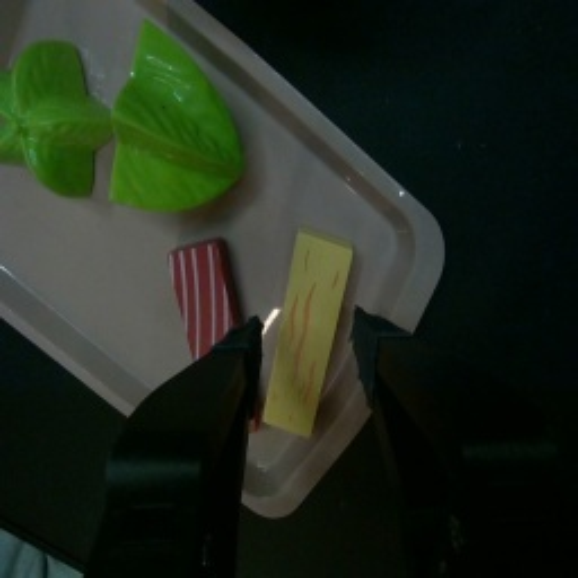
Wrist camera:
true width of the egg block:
25 mm
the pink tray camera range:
153 mm
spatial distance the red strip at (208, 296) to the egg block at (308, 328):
47 mm
